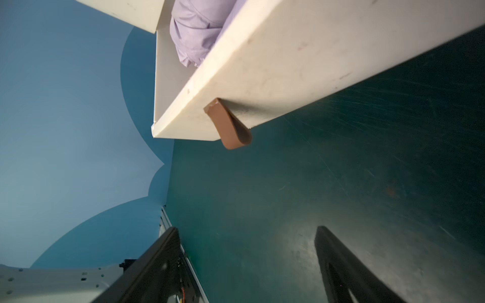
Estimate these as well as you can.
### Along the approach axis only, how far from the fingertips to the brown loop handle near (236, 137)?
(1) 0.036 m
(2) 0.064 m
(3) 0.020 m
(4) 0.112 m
1

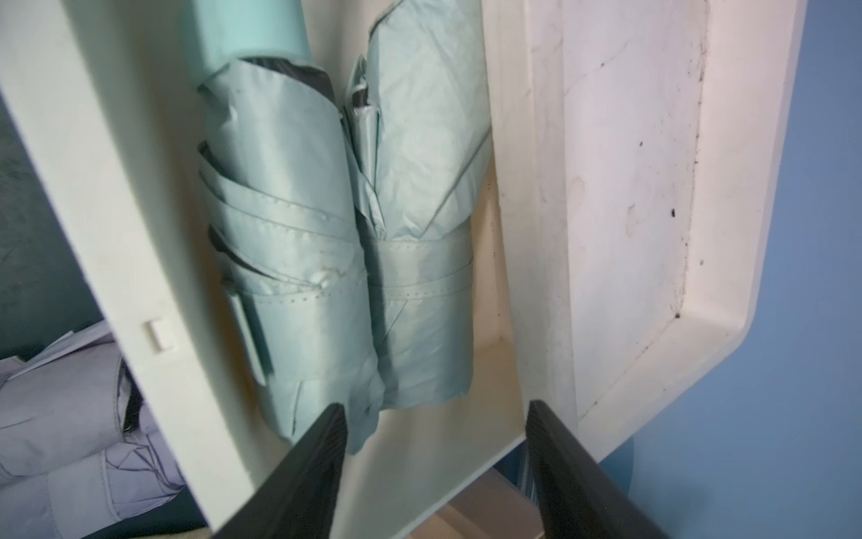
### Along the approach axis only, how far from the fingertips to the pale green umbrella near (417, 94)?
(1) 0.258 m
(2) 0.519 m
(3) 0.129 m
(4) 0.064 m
4

